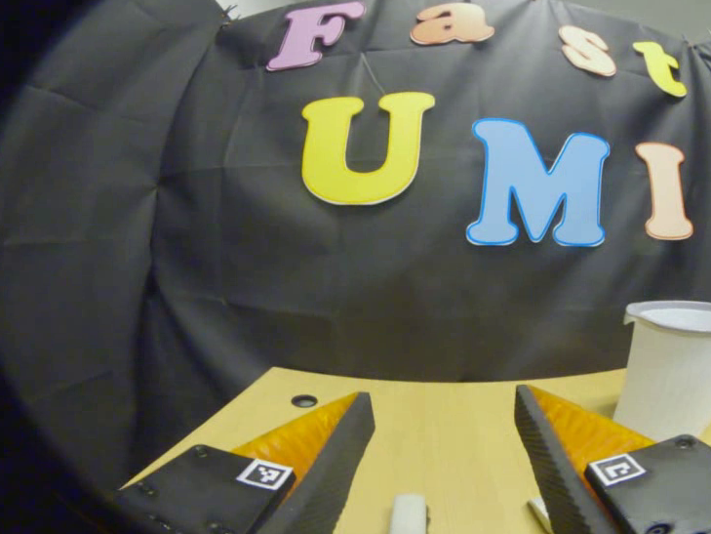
Q1. Checking: how far is the spot at pixel column 528, row 309 from my camera right now?
A1. around 0.549 m

Q2. Find the depth of the spot at pixel column 486, row 289.
A2. around 0.566 m

Q3. What is the direct line distance between the spot at pixel column 551, row 281 and the spot at pixel column 487, row 54?
A3. around 0.605 m

Q4. what depth is the spot at pixel column 544, row 188 at
A4. around 0.504 m

Q5. How far away does the spot at pixel column 638, row 224 sit from the point where this was shot?
A5. around 0.461 m

Q6. For the log: distance between the spot at pixel column 412, row 200 and the spot at pixel column 486, row 289?
A6. around 0.246 m

Q7. Where along the depth axis is the spot at pixel column 487, row 54, counting from the camera?
A7. around 0.507 m

